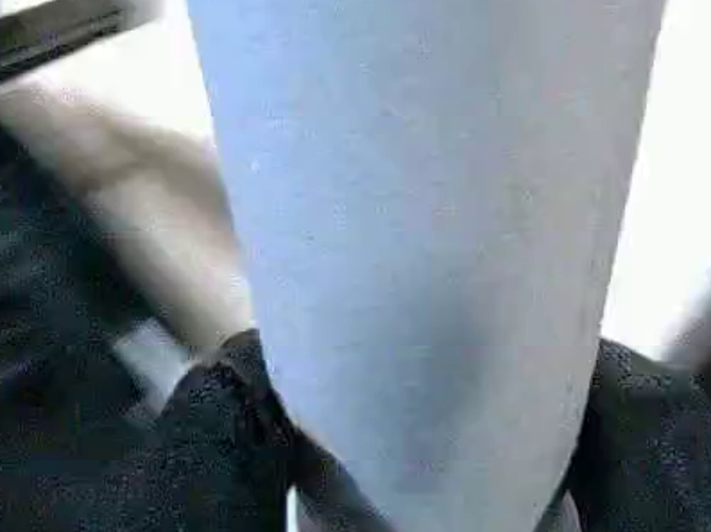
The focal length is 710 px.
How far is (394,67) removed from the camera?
5.3 cm

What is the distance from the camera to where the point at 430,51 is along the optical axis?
0.172ft

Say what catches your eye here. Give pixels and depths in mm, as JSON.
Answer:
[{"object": "leg", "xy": [428, 163], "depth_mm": 58}]

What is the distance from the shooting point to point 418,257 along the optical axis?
63 millimetres

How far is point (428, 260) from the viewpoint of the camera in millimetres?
63
